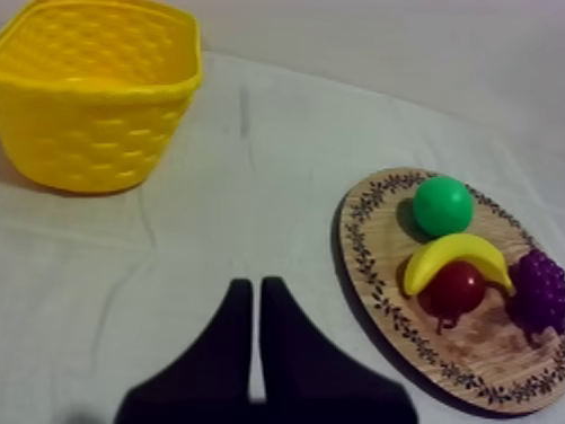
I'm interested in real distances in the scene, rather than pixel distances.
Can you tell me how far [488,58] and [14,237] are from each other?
2.478ft

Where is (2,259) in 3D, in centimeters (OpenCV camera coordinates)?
(-21.7, 3.8, 28.8)

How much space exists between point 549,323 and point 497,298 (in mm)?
69

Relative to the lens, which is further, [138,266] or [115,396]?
[138,266]

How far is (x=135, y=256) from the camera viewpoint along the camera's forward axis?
1.102ft

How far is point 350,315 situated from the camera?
0.359 metres

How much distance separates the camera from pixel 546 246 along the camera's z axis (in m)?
0.551

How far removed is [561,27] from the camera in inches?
24.96

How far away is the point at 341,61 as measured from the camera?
26.63 inches

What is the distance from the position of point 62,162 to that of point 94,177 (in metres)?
0.032

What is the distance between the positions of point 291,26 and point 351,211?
34.7cm

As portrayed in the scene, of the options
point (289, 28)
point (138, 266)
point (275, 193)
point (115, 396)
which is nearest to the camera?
point (115, 396)

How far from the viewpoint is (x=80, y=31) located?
436mm

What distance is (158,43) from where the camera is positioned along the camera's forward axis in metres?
0.466

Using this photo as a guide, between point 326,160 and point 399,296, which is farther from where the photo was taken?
point 326,160

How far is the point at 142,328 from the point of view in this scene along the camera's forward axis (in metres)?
0.291

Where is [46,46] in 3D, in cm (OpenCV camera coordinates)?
(-26.3, -18.9, 41.4)

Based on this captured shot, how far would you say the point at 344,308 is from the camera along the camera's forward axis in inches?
14.27

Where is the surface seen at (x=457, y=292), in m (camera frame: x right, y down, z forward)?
(0.158, 0.072, 0.367)

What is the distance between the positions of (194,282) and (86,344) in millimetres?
101

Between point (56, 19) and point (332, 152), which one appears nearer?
point (56, 19)

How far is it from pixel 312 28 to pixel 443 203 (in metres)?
0.362

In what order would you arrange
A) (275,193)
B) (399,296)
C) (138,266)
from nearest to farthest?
(138,266)
(399,296)
(275,193)
